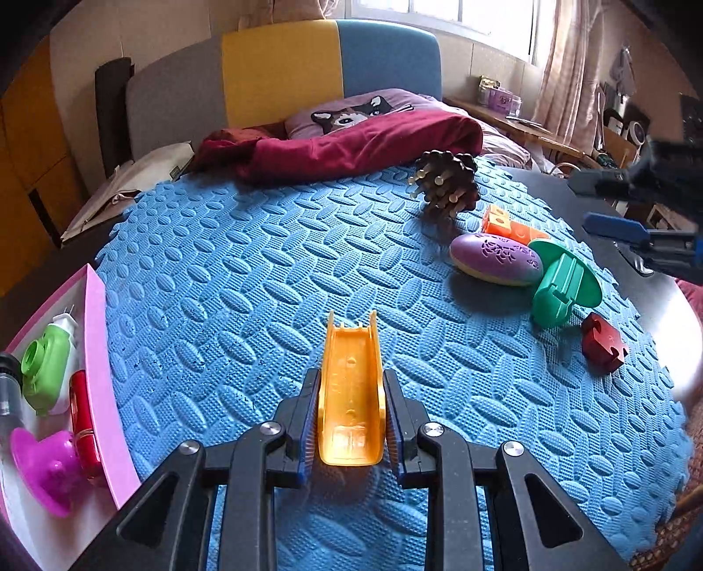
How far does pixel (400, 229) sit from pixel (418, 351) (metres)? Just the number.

0.111

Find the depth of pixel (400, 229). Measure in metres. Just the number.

0.211

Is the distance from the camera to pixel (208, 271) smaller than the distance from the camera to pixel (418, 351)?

no

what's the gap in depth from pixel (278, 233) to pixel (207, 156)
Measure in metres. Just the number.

0.086

